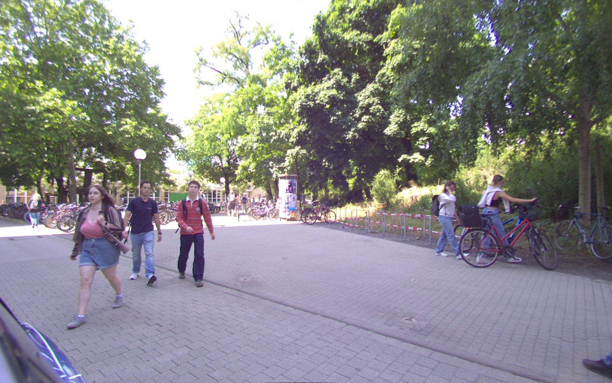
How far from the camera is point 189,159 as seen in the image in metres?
42.2

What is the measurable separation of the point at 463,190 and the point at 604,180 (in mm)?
3925

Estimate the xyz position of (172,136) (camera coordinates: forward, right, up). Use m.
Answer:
(25.49, -10.31, 4.20)

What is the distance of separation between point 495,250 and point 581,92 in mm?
4605

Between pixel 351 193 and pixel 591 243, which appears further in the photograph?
pixel 351 193

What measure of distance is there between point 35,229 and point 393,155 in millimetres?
19594

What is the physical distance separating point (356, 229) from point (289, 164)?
27.3 feet

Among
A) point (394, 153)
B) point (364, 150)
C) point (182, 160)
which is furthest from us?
point (182, 160)

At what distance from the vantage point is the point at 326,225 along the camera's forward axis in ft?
49.6

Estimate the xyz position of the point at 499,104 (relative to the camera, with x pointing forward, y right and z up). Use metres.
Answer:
(6.04, 3.76, 1.59)

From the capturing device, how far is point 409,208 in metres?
13.4

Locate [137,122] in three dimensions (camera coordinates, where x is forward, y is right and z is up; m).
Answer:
(23.00, -11.82, 4.77)

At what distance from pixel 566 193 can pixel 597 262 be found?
11.7 ft

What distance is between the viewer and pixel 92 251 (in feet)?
29.4

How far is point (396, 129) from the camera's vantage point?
53.2ft

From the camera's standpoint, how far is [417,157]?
52.2 ft

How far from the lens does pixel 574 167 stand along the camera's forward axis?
8.40 metres

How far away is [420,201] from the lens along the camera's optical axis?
44.1 feet

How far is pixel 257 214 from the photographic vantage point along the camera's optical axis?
18263 millimetres

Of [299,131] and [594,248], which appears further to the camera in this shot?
[299,131]

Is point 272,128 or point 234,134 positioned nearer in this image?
point 272,128

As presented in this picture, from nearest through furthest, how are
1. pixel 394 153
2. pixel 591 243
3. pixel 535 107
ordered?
pixel 535 107, pixel 591 243, pixel 394 153

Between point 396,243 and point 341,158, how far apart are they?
11710mm
